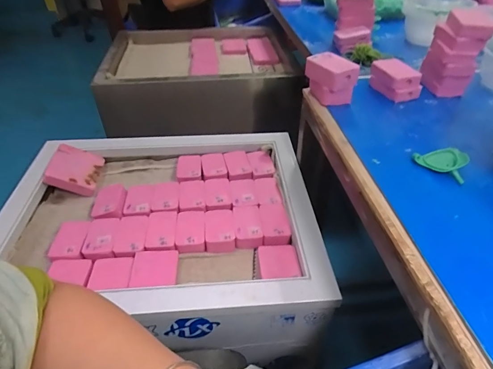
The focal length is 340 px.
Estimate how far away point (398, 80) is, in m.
0.512
